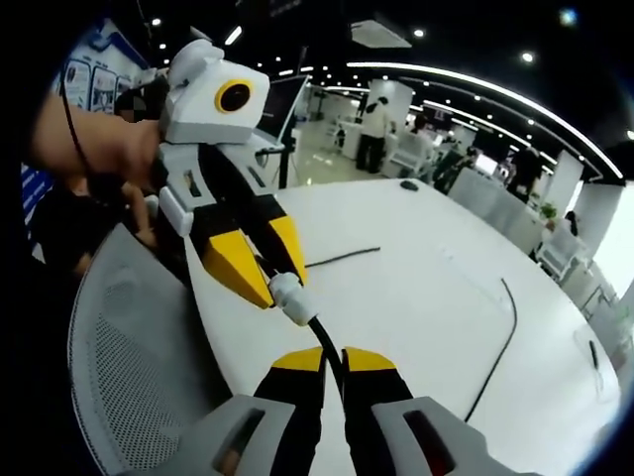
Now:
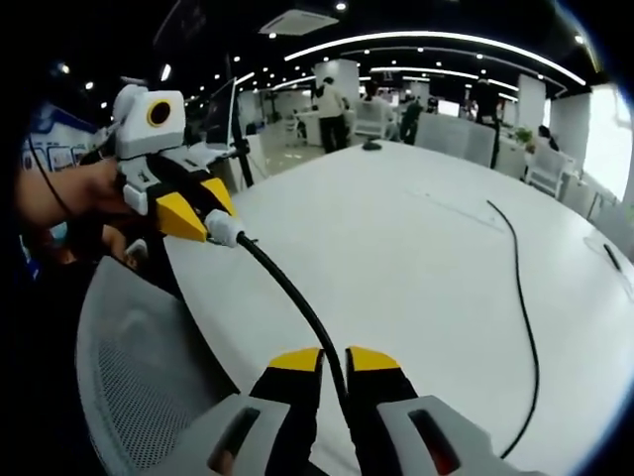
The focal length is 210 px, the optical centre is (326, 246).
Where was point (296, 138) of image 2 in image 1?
[333, 144]
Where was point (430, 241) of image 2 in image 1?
[443, 307]
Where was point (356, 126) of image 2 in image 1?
[394, 154]
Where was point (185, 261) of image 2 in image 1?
hidden
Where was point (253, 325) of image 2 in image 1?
[264, 346]
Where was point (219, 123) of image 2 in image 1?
[274, 113]
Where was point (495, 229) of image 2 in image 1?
[500, 309]
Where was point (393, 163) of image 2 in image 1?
[426, 211]
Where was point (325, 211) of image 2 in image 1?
[355, 245]
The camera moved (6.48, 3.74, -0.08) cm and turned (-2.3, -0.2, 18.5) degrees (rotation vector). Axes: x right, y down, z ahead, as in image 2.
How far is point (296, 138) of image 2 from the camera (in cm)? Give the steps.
In image 1: (333, 144)
Lens distortion: too large to triangulate
Depth ≈ 422.7 cm
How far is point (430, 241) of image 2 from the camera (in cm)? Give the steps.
In image 1: (443, 307)
Lens distortion: too large to triangulate
Depth ≈ 37.1 cm
